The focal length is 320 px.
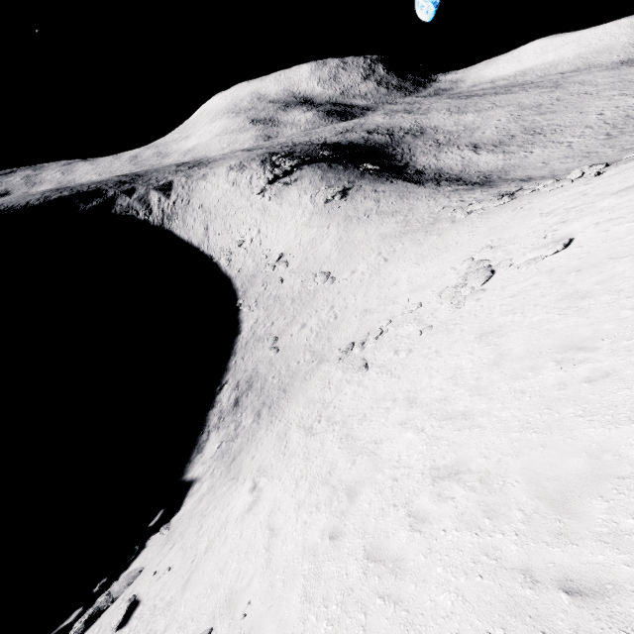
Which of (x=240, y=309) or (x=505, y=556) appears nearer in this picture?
(x=505, y=556)

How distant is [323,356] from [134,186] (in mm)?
58803

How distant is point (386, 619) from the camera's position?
505 cm

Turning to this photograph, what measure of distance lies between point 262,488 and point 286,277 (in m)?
30.6

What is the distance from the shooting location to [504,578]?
4.38 m

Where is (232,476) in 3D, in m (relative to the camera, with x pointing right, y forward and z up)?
(-4.20, 15.70, -7.93)

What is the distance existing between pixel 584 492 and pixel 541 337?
5.25 metres

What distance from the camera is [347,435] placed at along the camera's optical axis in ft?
42.5

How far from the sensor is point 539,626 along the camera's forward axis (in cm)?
368

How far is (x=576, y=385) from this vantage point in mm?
6551

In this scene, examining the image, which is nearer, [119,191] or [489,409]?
[489,409]

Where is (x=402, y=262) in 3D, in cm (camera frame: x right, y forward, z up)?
(771, 2852, 495)

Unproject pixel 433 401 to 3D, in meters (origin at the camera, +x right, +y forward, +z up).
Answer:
(3.77, 10.27, -2.74)

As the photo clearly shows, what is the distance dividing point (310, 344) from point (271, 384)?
489 centimetres

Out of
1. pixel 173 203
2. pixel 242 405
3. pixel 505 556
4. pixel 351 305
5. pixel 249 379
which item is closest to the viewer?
pixel 505 556

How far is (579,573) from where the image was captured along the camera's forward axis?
3.85 m

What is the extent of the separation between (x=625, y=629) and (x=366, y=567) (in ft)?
13.7

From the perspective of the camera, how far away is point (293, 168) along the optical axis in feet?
181

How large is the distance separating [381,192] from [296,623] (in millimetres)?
47392

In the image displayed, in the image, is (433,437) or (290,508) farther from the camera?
(290,508)

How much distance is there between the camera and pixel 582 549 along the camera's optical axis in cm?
403

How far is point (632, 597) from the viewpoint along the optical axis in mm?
3348

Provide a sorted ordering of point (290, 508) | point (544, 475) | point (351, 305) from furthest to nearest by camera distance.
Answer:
point (351, 305)
point (290, 508)
point (544, 475)
